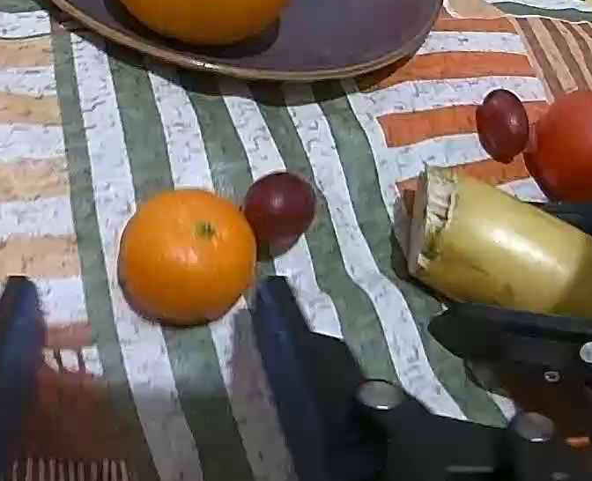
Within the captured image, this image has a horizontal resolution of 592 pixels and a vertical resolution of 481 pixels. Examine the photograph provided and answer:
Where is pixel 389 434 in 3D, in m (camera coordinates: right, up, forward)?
(0.015, -0.029, 0.078)

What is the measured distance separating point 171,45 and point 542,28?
0.211m

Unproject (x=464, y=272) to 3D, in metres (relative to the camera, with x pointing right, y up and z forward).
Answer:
(0.050, -0.010, 0.153)

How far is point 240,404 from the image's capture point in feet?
0.440

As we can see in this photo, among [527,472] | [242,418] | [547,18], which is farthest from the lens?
[547,18]

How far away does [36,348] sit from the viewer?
0.339ft

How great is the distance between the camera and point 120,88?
6.24 inches

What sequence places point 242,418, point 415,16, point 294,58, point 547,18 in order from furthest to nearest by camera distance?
point 547,18 > point 415,16 > point 294,58 > point 242,418

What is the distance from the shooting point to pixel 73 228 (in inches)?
5.44

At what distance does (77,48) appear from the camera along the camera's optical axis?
159 millimetres

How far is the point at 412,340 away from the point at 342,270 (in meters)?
0.030

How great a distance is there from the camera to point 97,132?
151mm

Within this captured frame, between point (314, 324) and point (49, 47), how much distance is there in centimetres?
12.2

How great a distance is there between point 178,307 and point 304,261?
0.149ft

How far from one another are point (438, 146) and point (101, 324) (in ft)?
0.433

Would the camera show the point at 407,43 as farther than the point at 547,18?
No

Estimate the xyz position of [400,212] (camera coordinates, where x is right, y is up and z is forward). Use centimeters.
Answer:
(3.5, 0.8, 17.9)

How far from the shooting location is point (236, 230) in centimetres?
13.0

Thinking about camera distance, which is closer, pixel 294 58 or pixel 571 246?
pixel 571 246

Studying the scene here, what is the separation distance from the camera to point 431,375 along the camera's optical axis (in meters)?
0.153

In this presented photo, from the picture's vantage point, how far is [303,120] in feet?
0.594

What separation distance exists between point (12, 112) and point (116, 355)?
79 mm

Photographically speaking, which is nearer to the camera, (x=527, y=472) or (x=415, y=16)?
(x=527, y=472)
